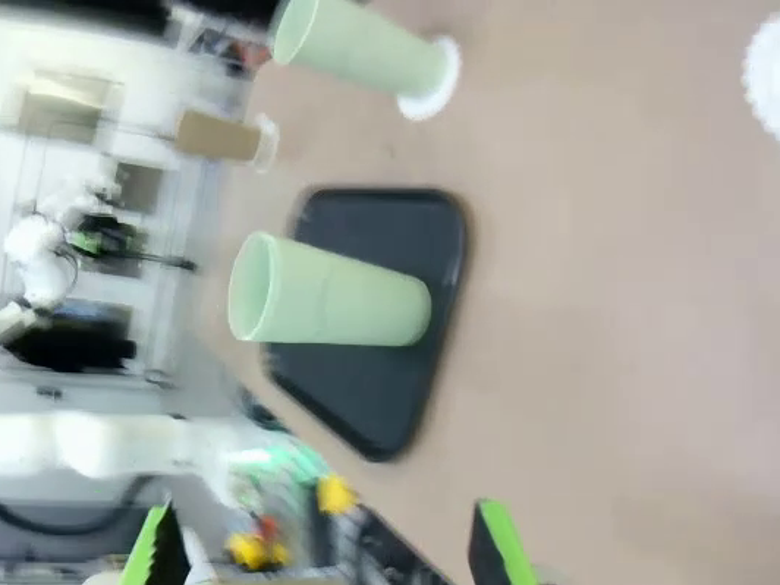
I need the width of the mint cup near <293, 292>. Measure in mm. About 74 mm
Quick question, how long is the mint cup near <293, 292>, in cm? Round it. About 18 cm
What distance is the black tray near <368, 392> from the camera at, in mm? About 538 mm
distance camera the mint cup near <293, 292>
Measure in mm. About 392 mm
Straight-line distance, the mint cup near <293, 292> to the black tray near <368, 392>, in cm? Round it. About 18 cm
